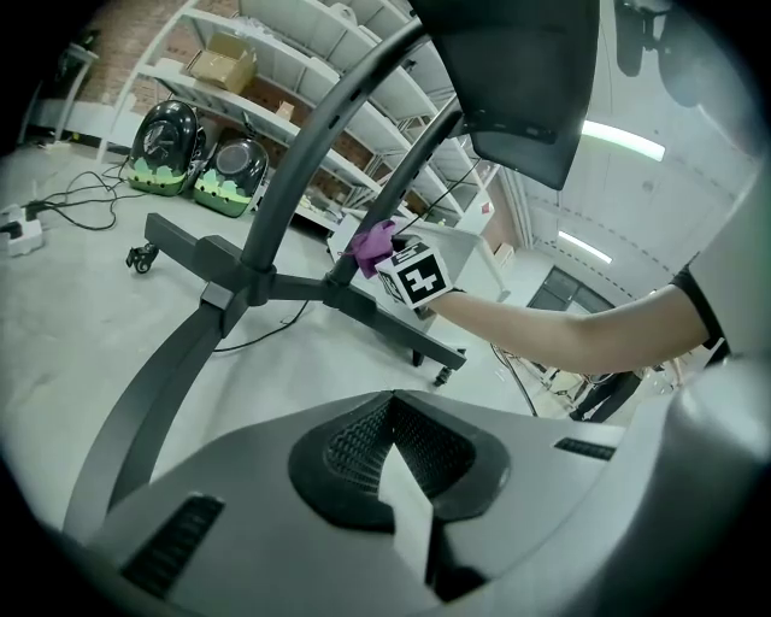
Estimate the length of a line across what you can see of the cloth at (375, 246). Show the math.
Actual size ≈ 9.1 cm
Edges: (356, 261), (393, 234)
Size in the image = √((393 − 356)² + (261 − 234)²) = 46 px
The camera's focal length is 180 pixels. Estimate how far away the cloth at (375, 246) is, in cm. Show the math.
Depth = focal length × actual size ÷ size in the image = 180 × 9.1 ÷ 46 = 35.6 cm
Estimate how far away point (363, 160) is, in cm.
159.7
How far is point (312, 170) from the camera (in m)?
0.203
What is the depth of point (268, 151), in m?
1.118
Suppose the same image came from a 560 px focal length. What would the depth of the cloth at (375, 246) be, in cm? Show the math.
Depth = focal length × actual size ÷ size in the image = 560 × 9.1 ÷ 46 = 110.8 cm
